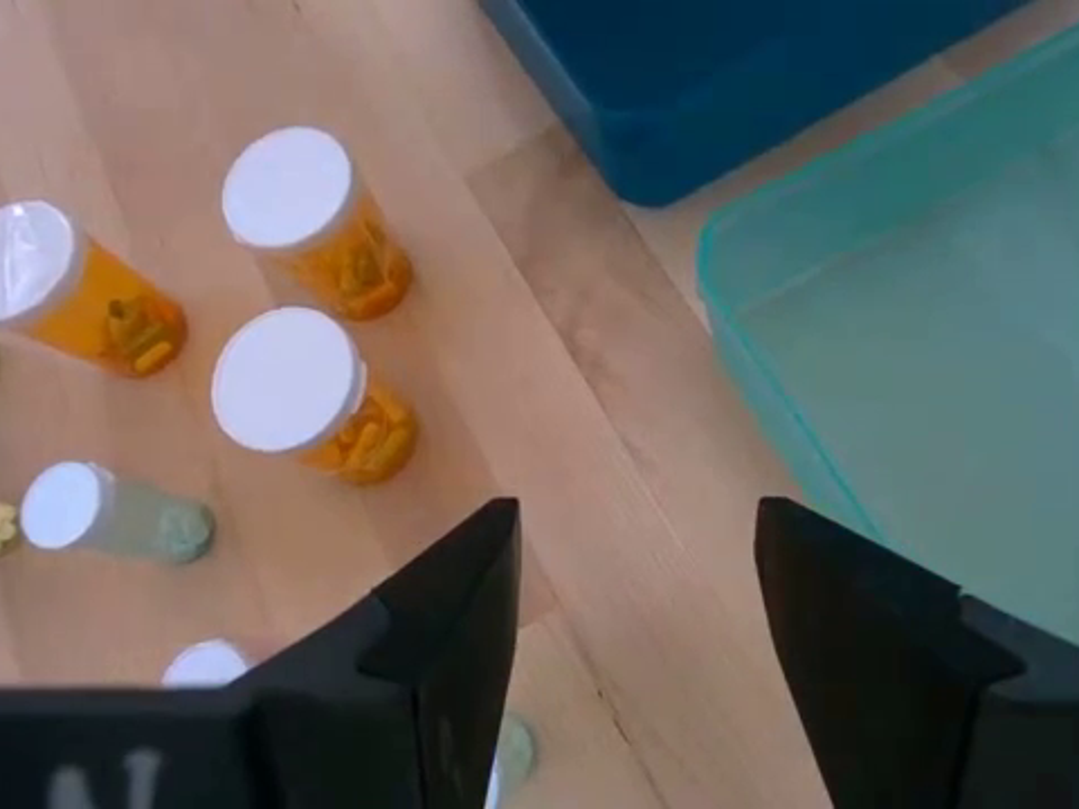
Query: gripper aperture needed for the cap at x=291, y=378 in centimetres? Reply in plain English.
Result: Around 4.3 cm across.
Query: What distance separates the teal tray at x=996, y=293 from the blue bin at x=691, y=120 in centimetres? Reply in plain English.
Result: approx 12.2 cm
